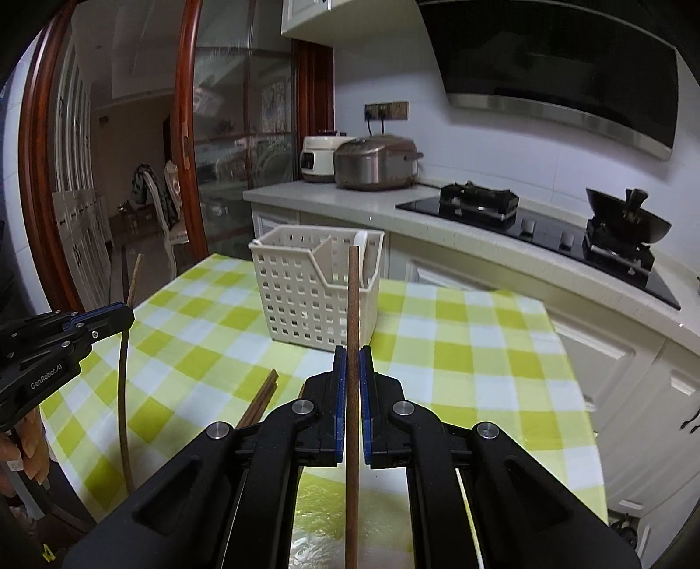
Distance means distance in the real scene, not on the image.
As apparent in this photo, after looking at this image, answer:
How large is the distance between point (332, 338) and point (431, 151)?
104.9 cm

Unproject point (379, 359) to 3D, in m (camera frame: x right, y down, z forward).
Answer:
(0.036, 0.093, 0.350)

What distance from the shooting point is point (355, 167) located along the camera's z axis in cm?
90.1

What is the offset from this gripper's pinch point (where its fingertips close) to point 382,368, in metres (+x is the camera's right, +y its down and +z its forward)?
(0.038, 0.065, 0.207)

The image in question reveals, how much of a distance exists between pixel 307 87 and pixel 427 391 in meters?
1.593

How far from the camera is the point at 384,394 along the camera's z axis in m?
0.083

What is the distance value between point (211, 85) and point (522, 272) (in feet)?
4.685

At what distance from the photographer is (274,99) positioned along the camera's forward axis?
3.832ft

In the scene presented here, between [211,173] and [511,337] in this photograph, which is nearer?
[511,337]

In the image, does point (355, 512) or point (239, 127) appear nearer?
point (355, 512)

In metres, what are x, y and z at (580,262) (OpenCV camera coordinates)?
(0.472, -0.055, 0.407)

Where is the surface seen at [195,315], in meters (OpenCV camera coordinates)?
(-0.283, 0.047, 0.431)

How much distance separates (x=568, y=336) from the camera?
0.430 metres

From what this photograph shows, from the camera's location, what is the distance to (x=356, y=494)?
0.299 feet

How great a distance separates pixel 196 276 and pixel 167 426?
0.412 meters

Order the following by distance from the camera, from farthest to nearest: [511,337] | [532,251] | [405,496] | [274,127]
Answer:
[274,127] > [532,251] > [511,337] > [405,496]

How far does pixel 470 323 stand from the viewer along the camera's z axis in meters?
0.413

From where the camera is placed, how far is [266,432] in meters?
0.063

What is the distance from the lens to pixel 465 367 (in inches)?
12.95

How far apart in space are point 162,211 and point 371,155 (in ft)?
6.219

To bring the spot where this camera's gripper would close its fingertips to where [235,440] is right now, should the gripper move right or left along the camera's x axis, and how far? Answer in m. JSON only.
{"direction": "left", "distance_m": 0.034}

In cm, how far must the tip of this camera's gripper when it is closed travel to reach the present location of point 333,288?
17.9

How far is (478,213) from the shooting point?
67.0cm

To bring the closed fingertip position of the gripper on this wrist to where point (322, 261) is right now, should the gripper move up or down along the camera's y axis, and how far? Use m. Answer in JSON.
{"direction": "up", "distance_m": 0.072}

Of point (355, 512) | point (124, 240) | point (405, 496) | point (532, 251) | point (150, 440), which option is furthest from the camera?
point (124, 240)

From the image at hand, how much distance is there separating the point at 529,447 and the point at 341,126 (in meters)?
1.572
